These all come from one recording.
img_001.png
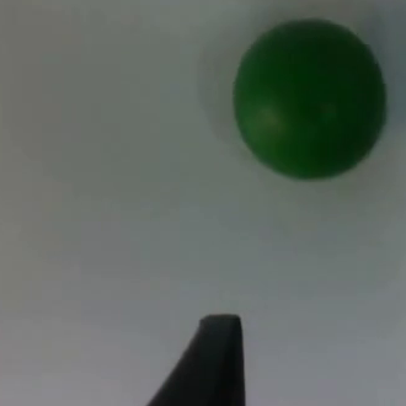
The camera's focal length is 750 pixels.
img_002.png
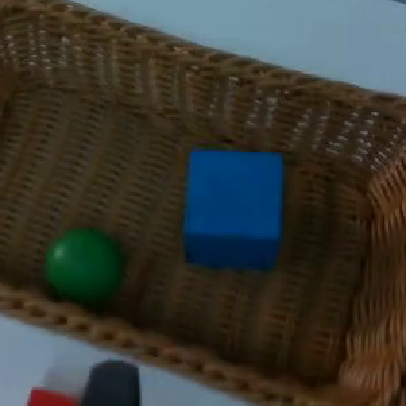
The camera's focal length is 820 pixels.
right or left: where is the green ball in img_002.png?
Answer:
left
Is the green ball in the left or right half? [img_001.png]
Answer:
right
